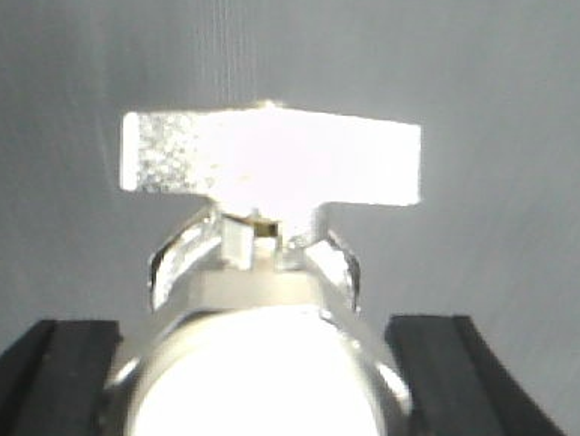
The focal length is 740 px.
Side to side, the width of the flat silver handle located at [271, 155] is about 1.8 cm.
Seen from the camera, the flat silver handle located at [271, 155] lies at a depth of 11.5 cm.
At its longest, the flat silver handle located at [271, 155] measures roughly 4.9 cm.
